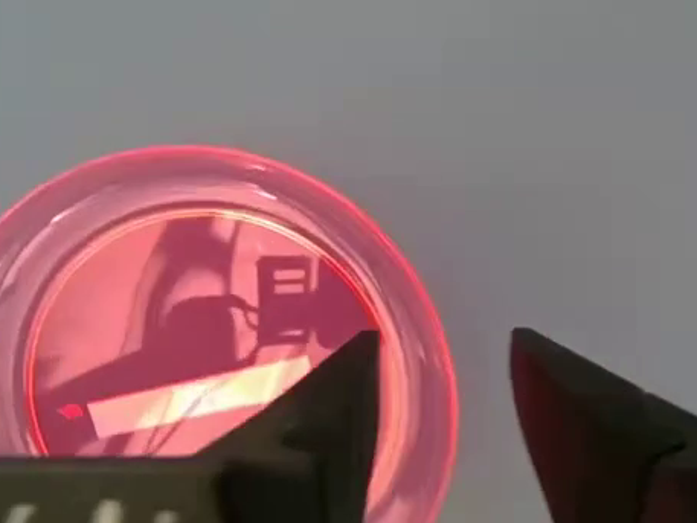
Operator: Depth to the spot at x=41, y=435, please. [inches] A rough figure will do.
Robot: The spot at x=41, y=435 sits about 6 inches away.
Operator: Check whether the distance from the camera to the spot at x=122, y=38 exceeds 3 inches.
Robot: Yes
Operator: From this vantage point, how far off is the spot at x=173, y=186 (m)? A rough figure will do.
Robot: Close to 0.15 metres.
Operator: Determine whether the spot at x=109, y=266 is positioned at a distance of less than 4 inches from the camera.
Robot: No
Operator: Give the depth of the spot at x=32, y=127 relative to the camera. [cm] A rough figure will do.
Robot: Depth: 15 centimetres.
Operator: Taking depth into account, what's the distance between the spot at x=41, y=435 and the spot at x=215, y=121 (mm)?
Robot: Straight line: 109 millimetres.
